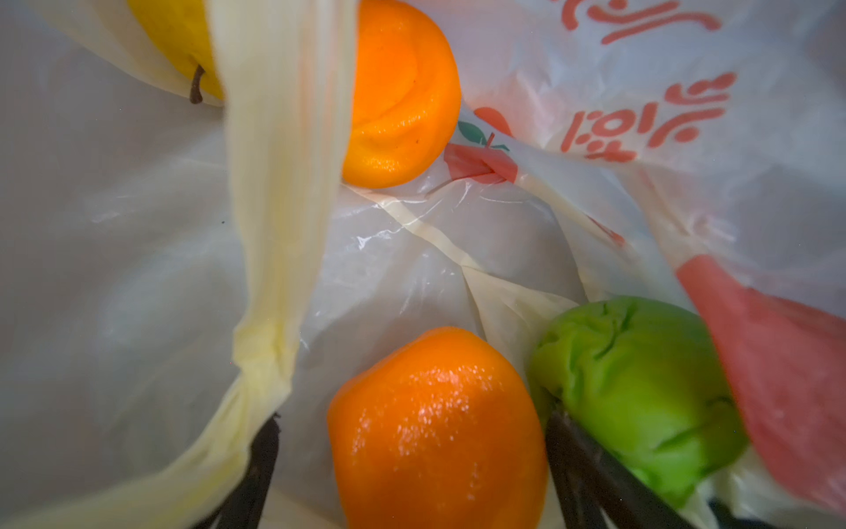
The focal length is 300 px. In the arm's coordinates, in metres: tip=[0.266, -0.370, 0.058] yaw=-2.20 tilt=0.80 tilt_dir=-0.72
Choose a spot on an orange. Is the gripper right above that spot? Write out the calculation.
Orange: pixel (435, 426)
Where the gripper would land: (410, 430)
Error right in the image: about 0.006 m
Error up in the image: about 0.002 m
Image right, in the arm's axes = (cos(yaw), sin(yaw)) = (cos(-2.20), sin(-2.20)) = (-0.589, -0.808)
Image up, in the arm's axes = (-sin(yaw), cos(yaw)) = (0.808, -0.589)
Move = error right * image right + error up * image up = 0.006 * (-0.589, -0.808) + 0.002 * (0.808, -0.589) = (-0.002, -0.006) m
New position = tip + move = (0.266, -0.370) + (-0.002, -0.006) = (0.264, -0.376) m
Length of the move = sqrt((-0.002)^2 + (-0.006)^2) = 0.006 m
Lined up (within 0.02 m)? 0.006 < 0.02, so yes
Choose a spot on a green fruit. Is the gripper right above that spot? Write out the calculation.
Green fruit: pixel (641, 385)
Where the gripper would land: (410, 430)
Error right in the image: about 0.068 m
Error up in the image: about 0.012 m
Image right, in the arm's axes = (cos(yaw), sin(yaw)) = (cos(-2.20), sin(-2.20)) = (-0.589, -0.808)
Image up, in the arm's axes = (-sin(yaw), cos(yaw)) = (0.808, -0.589)
Move = error right * image right + error up * image up = 0.068 * (-0.589, -0.808) + 0.012 * (0.808, -0.589) = (-0.030, -0.062) m
New position = tip + move = (0.266, -0.370) + (-0.030, -0.062) = (0.236, -0.432) m
Length of the move = sqrt((-0.030)^2 + (-0.062)^2) = 0.069 m
Lined up (within 0.02 m)? 0.069 >= 0.02, so no
